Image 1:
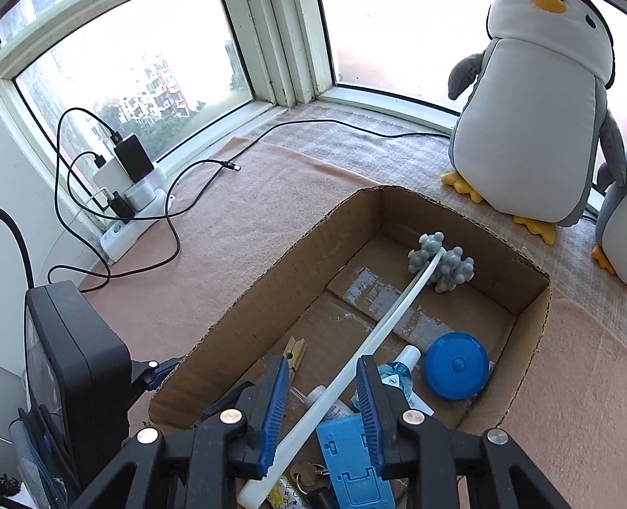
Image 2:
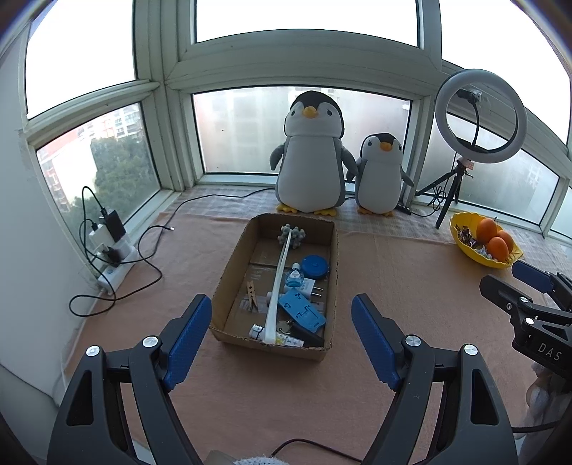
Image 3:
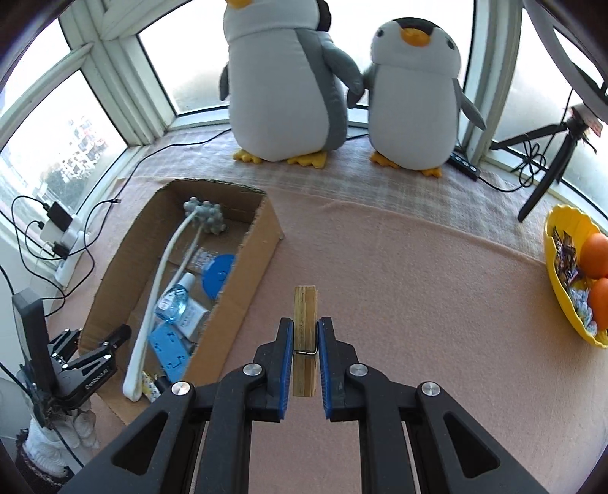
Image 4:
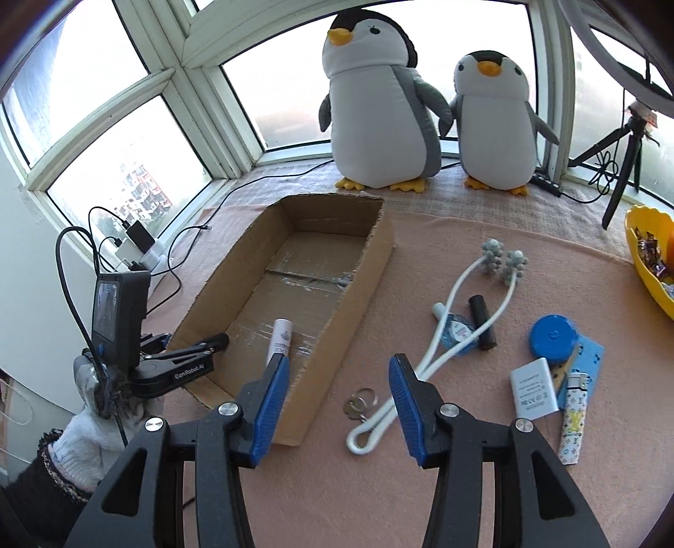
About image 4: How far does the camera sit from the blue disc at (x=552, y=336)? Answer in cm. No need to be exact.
17
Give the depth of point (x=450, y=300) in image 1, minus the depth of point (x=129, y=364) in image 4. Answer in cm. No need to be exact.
6
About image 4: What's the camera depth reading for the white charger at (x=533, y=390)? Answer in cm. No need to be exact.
15
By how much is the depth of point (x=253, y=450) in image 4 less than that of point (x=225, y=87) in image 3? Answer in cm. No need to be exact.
21
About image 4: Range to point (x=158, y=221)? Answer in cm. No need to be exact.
50
